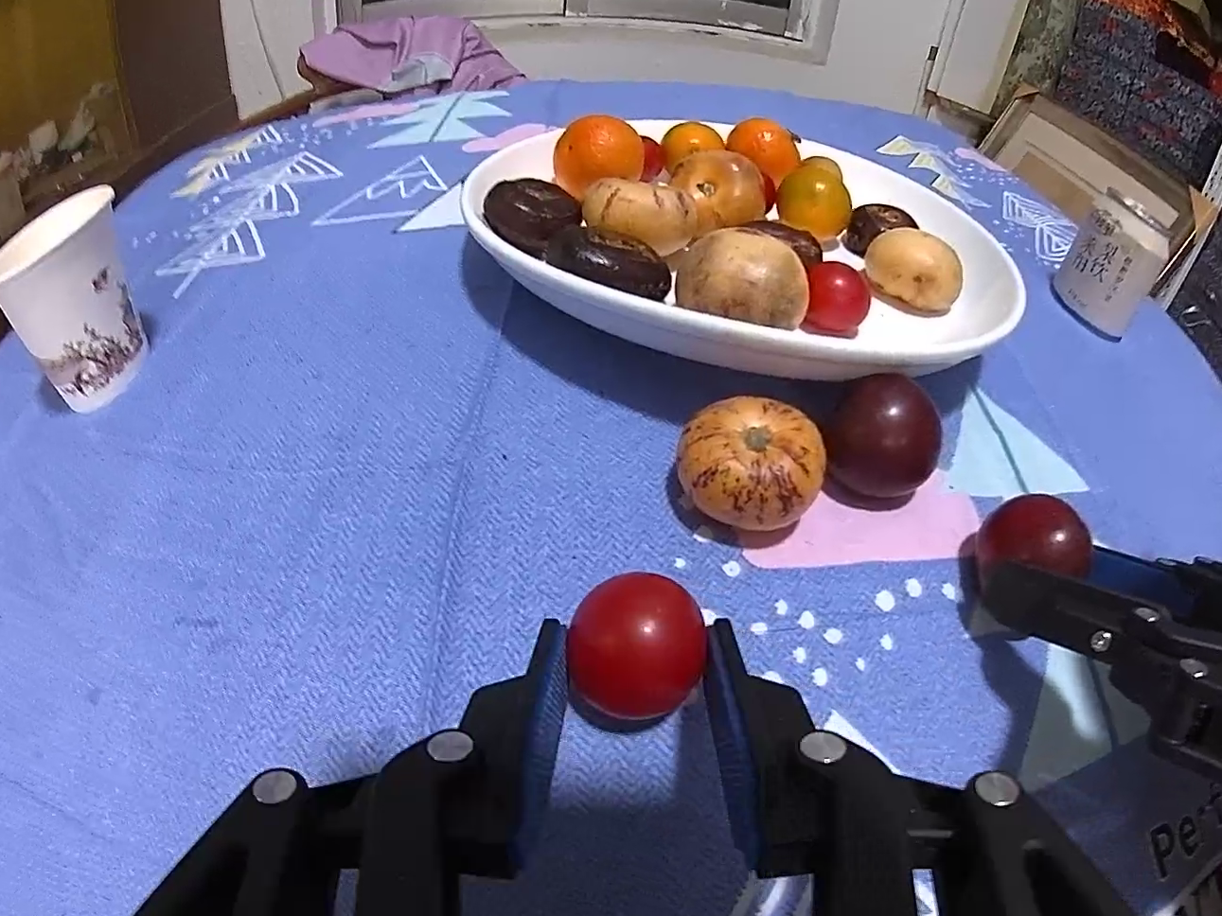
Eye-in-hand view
Query: From this photo, how wide is the red tomato at (x=634, y=633) (cm)? Leave out the unit.
Result: 2.8
Query: Could you check which is nearer to the camera, the red tomato at (x=634, y=633) or the purple cloth at (x=393, y=57)?
Result: red tomato
Query: What's nearer the camera in this picture, the white oval dish or the drink can?
Result: white oval dish
